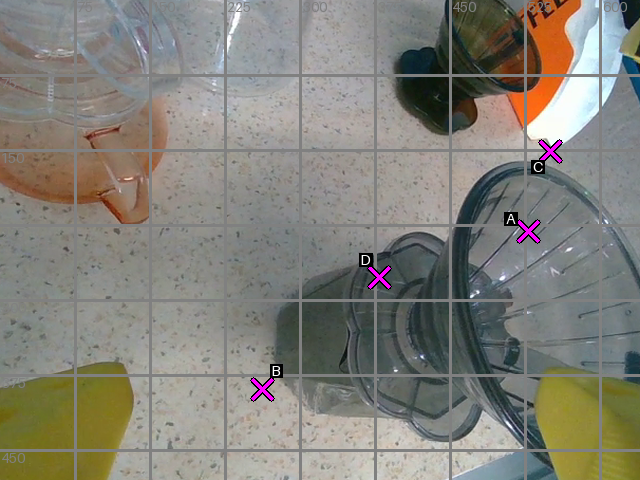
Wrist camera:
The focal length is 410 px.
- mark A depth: 17 centimetres.
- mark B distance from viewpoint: 25 centimetres.
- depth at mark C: 47 centimetres.
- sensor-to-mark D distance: 19 centimetres.
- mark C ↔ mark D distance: 38 centimetres.
